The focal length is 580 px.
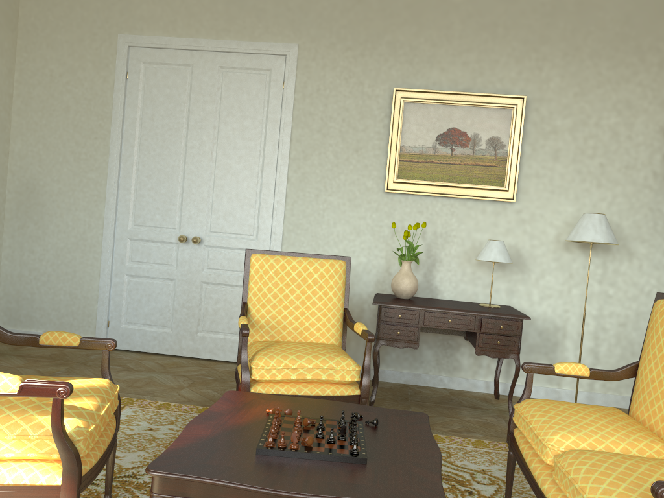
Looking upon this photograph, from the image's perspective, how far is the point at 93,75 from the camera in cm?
515

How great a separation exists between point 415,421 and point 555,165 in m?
3.18

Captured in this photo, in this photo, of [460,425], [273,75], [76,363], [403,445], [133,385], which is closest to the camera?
[403,445]

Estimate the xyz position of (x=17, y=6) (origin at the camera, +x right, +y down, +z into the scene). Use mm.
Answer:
(-2830, -2182, 5180)

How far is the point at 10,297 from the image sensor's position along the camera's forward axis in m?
5.27

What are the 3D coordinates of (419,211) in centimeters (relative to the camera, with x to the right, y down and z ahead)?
(75, -32, 488)

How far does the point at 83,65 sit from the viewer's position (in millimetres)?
5152

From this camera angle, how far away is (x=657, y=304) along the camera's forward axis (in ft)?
8.39

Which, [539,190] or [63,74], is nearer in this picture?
[539,190]

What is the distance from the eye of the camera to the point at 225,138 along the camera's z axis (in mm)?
5051

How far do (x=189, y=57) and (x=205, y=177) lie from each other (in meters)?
1.07

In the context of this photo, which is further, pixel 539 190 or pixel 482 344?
pixel 539 190

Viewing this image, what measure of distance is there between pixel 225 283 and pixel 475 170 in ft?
7.73

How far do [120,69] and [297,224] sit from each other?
2.09 meters

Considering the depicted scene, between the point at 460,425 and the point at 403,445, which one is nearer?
the point at 403,445

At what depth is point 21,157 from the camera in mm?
5226

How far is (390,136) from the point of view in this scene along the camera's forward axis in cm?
484

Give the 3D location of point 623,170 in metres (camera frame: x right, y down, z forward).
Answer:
(2.39, -0.64, 4.71)

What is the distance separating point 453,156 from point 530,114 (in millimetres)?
719

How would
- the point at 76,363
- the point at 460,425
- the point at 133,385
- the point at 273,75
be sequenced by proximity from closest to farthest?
the point at 460,425, the point at 133,385, the point at 76,363, the point at 273,75

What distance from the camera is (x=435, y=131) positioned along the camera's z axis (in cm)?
483

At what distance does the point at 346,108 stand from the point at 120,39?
6.91ft

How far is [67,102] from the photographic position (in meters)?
5.17
